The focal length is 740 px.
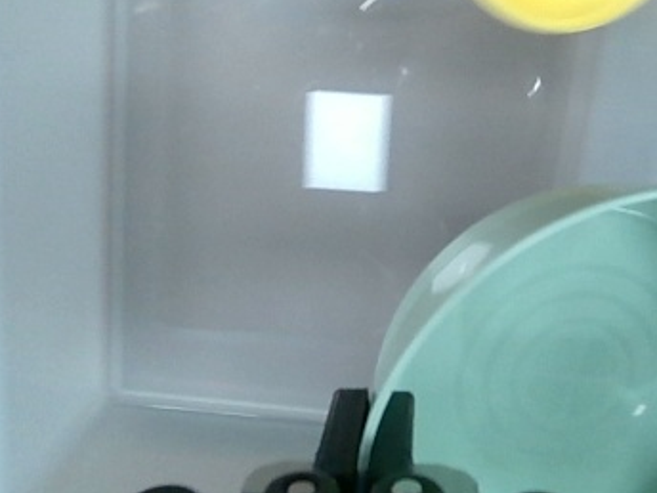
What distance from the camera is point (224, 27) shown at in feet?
1.075

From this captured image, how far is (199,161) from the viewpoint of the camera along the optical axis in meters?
0.350

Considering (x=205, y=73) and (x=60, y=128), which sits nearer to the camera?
(x=60, y=128)

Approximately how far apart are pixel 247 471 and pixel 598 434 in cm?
20.4

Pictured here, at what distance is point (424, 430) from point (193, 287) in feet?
0.690

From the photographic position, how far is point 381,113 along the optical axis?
1.094ft

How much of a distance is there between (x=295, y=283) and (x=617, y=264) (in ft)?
0.687

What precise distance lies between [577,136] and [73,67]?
223 millimetres

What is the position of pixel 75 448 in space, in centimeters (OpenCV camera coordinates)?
(-11.3, 9.0, 35.9)

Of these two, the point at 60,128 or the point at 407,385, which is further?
the point at 60,128

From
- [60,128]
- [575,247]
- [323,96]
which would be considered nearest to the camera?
[575,247]

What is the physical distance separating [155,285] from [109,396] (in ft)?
0.210

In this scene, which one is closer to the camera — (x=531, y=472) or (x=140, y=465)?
(x=531, y=472)

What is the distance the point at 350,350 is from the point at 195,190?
0.108 meters

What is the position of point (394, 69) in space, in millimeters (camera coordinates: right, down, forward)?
(30, -79, 326)

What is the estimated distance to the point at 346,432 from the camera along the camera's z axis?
0.474 ft

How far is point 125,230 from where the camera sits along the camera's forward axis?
1.197ft

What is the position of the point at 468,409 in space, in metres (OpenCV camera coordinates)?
(0.035, 0.040, 0.184)

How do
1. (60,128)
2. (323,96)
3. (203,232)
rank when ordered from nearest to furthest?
(60,128), (323,96), (203,232)

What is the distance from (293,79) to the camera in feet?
1.090

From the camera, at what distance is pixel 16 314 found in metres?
0.300

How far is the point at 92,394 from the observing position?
384 millimetres

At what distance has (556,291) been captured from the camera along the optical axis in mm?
177
